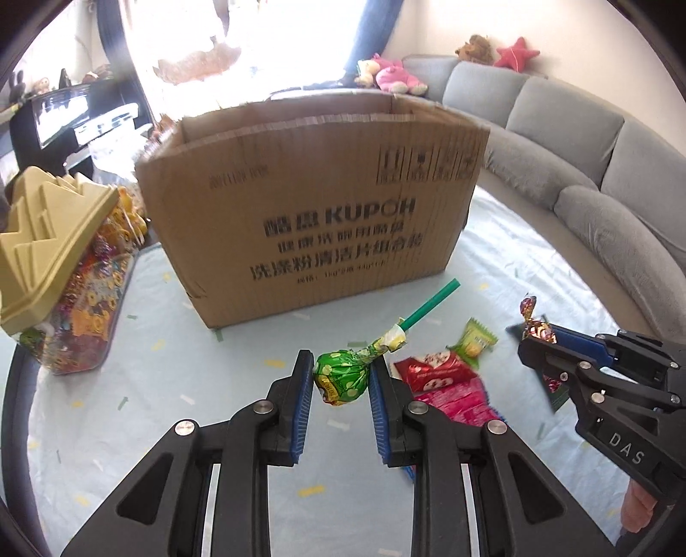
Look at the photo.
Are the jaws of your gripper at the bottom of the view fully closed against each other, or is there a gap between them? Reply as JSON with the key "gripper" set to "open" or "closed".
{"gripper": "open"}
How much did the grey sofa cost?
Can't tell from a photo.
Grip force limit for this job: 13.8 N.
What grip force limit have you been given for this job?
The grip force limit is 13.8 N.
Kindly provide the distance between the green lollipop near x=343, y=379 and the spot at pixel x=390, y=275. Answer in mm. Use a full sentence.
The actual distance between the green lollipop near x=343, y=379 and the spot at pixel x=390, y=275 is close to 135 mm.
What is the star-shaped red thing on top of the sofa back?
It looks like a plush starfish or star toy.
